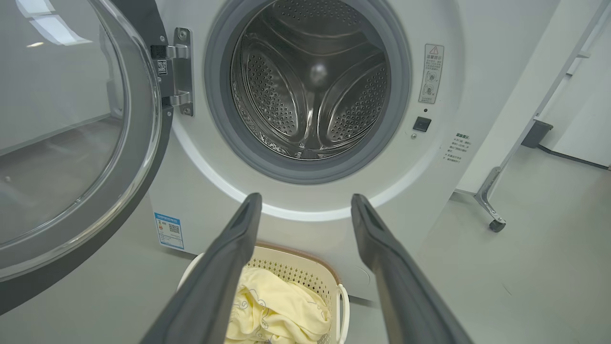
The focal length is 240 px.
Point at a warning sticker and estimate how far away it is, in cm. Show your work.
Position in the image: (433, 50)
Edge pixels: (428, 102), (435, 44)
Size in the image = sqrt((435 - 428)^2 + (102 - 44)^2) = 58 px
Actual size ≈ 7.9 cm
Depth = focal length * actual size / size in the image = 240 * 7.9 / 58 = 32.7 cm
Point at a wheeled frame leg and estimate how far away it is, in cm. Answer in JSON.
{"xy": [497, 225], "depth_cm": 98.5}
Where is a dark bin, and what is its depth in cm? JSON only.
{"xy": [540, 129], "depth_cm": 270.0}
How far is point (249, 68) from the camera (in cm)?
39.2
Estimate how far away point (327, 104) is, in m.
0.41
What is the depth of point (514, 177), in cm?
162.0
